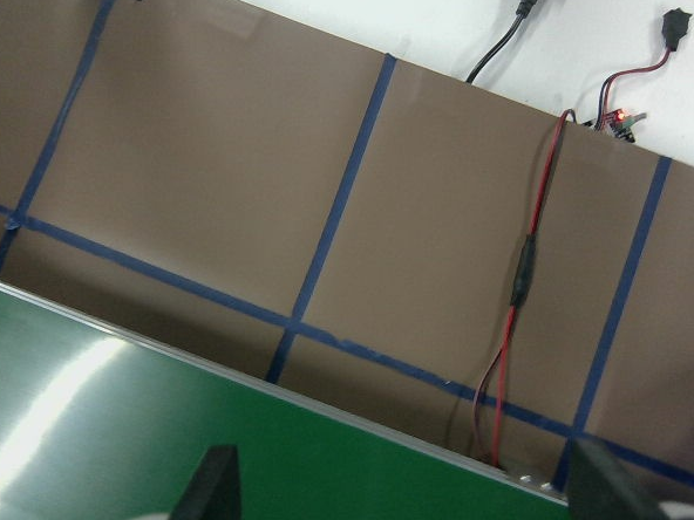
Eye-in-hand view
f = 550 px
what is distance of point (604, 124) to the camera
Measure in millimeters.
about 488 millimeters
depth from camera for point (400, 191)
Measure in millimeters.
about 443 millimeters
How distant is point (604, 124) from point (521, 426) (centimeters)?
about 27.9 centimeters
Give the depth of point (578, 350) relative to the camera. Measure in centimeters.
about 42.7 centimeters
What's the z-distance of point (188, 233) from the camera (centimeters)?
about 44.7 centimeters
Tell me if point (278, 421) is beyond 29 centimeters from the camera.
yes
